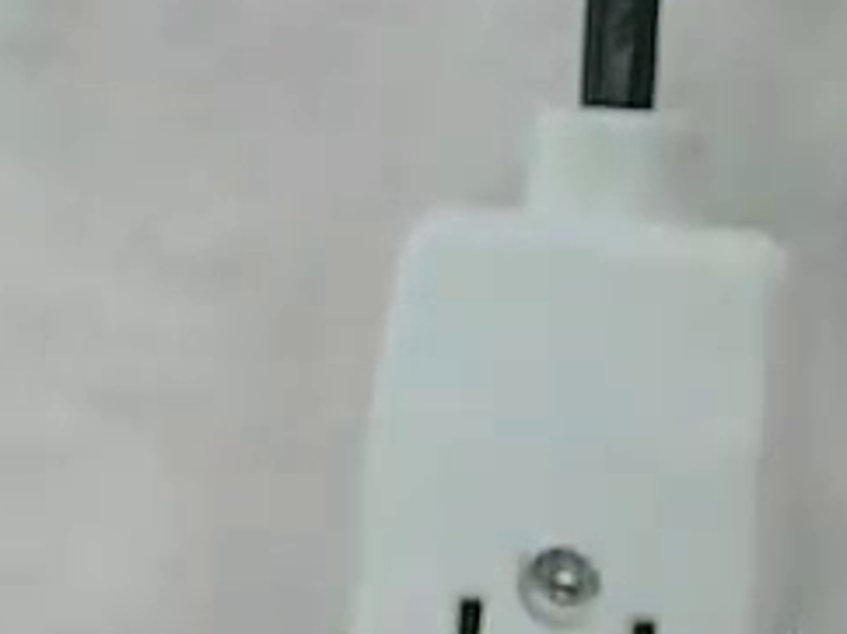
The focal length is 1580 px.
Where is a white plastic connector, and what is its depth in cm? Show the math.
Pixel: (575, 502)
Edge pixels: (361, 499), (787, 538)
Size in pixels = sqrt((787 - 361)^2 + (538 - 499)^2) = 428 px
Physical size ≈ 3.0 cm
Distance = focal length * physical size / size in pixels = 1580 * 3.0 / 428 = 11.1 cm
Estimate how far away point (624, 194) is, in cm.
11.5
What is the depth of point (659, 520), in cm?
11.1
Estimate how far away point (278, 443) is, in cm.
16.4
